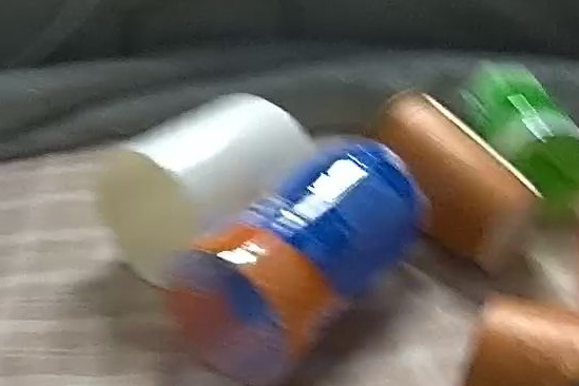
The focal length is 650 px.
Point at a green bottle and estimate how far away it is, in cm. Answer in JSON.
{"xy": [509, 108], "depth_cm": 38.7}
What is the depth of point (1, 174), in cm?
39.5
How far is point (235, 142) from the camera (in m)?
0.30
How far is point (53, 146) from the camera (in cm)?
41.3
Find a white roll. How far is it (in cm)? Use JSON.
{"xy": [181, 178], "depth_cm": 27.6}
